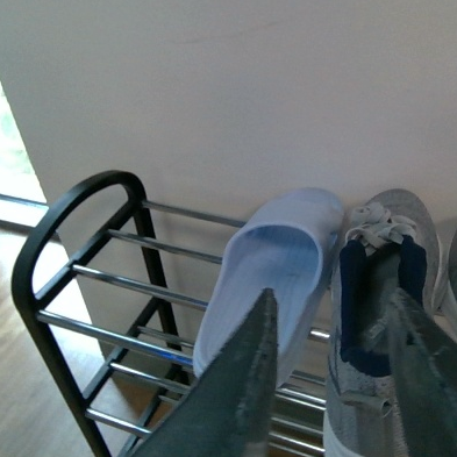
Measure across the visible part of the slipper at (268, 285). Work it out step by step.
True size: about 9.2 cm
Edge pixels: (221, 270), (319, 302)
Size in pixels = sqrt((319 - 221)^2 + (302 - 270)^2) = 103 px
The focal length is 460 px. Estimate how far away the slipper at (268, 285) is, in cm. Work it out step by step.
Depth = focal length * true size / size in pixels = 460 * 9.2 / 103 = 41.1 cm
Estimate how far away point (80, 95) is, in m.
0.517
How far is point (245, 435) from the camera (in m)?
0.065
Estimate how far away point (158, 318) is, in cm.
69.8
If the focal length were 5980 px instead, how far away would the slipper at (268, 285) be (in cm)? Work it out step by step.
Depth = focal length * true size / size in pixels = 5980 * 9.2 / 103 = 534.1 cm
